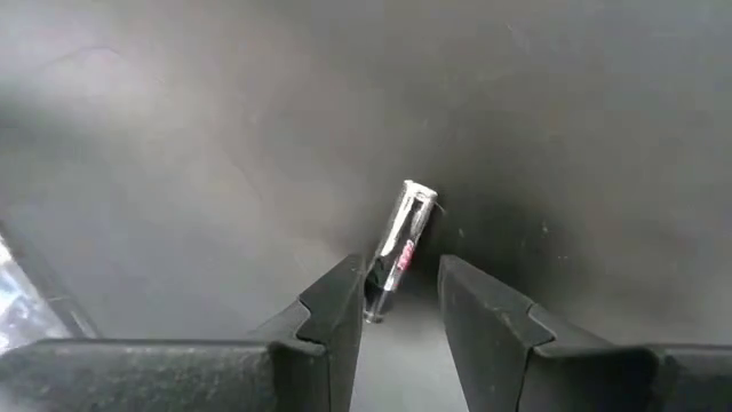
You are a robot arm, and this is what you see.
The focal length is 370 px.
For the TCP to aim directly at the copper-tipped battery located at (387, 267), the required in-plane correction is 0.2 inches left and 0.0 inches up.
